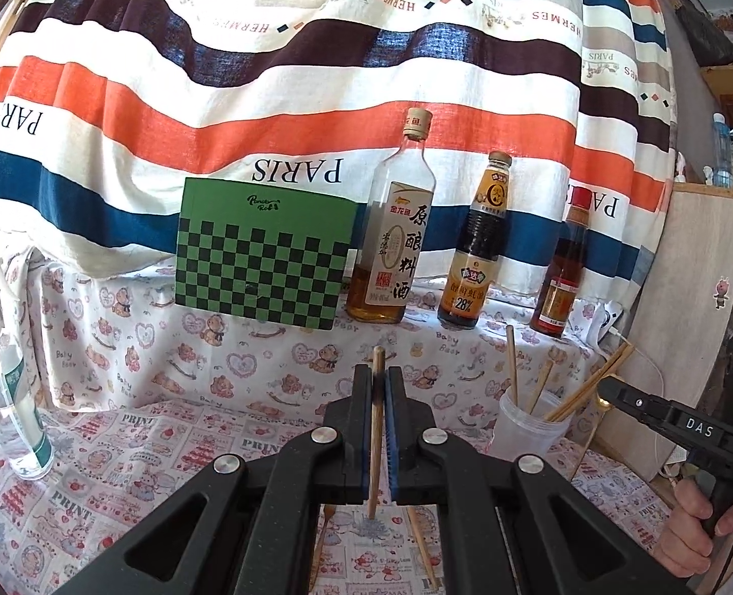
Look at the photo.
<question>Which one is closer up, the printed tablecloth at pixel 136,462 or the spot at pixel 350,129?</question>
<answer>The printed tablecloth at pixel 136,462</answer>
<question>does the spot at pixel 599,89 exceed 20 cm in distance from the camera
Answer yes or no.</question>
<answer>Yes</answer>
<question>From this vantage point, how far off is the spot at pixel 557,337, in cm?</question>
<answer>45.1 cm</answer>
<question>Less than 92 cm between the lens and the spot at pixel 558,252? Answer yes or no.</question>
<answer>Yes</answer>
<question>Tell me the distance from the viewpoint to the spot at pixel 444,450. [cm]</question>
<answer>7.1 cm</answer>
